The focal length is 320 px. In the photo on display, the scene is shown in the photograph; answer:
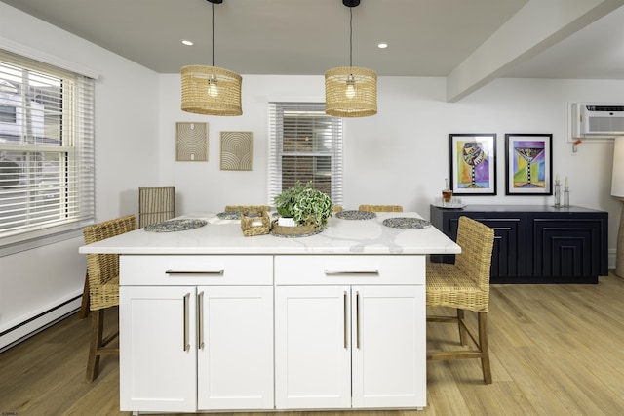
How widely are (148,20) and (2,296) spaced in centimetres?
237

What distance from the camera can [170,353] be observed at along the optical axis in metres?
1.58

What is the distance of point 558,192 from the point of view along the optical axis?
12.9ft

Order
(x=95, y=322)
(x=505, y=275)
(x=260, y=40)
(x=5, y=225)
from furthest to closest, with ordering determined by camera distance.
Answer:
(x=505, y=275)
(x=260, y=40)
(x=5, y=225)
(x=95, y=322)

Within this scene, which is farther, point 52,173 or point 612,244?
point 612,244

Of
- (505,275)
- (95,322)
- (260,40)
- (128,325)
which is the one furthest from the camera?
(505,275)

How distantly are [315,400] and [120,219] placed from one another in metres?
1.67

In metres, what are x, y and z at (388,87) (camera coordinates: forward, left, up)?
(3.97, -0.96, 1.51)

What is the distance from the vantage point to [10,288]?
7.75 feet

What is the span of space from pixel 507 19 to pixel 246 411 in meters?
3.28

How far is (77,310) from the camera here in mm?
2916

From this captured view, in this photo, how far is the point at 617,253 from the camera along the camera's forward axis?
3.86 metres

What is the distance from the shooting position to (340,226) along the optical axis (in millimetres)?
2127

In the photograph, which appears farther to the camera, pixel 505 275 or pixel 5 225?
pixel 505 275

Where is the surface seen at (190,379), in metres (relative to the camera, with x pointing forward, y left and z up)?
(1.59, 0.61, -0.86)

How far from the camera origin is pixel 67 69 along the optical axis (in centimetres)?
273

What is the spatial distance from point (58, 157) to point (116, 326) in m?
1.56

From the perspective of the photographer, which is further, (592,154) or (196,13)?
(592,154)

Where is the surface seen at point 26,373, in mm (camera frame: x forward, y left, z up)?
(2012, 1811, -1049)

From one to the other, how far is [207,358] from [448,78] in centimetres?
393

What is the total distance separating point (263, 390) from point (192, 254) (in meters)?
0.77

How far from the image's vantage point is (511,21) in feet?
8.15

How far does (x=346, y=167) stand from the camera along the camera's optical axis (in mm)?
4039
